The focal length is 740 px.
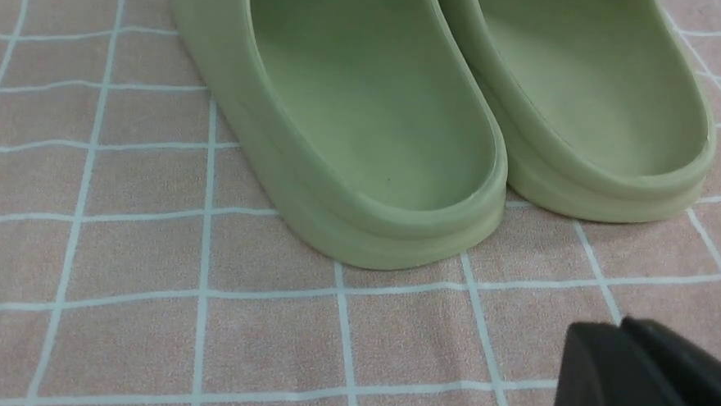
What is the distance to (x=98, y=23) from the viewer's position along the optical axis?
0.37 metres

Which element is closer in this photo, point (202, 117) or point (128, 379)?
point (128, 379)

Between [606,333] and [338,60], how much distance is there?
251 millimetres

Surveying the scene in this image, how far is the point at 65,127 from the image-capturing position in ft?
1.04

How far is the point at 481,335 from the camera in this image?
25.9 cm

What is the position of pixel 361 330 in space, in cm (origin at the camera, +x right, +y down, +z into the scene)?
(0.0, 4.4, 25.7)

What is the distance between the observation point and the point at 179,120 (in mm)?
326

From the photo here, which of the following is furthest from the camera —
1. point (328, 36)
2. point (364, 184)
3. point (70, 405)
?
point (328, 36)

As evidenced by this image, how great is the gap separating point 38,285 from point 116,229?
3.5 centimetres

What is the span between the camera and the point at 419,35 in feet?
1.06

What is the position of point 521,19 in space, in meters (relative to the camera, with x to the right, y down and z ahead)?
(0.080, -0.091, 0.371)

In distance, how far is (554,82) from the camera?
0.33m

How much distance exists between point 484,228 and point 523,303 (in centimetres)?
3.0

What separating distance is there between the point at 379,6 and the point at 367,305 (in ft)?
0.52

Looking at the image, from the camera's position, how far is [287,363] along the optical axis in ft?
0.81

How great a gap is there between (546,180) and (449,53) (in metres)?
0.07

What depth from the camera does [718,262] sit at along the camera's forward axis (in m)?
0.29

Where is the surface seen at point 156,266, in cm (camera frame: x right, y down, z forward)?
(-7.5, 2.3, 27.0)

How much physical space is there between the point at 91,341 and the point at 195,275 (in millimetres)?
42

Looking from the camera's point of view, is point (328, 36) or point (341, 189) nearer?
point (341, 189)

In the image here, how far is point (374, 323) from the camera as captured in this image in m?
0.26

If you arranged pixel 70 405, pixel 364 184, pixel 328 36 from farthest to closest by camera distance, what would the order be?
pixel 328 36, pixel 364 184, pixel 70 405

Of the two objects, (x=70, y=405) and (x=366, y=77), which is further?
(x=366, y=77)
